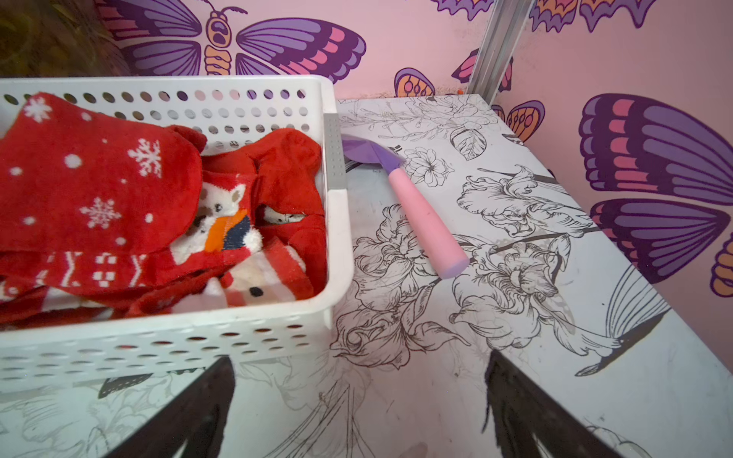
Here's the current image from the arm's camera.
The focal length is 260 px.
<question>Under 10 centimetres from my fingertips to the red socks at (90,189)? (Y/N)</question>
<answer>N</answer>
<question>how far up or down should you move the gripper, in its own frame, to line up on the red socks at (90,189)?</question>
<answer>up: 4.2 centimetres</answer>
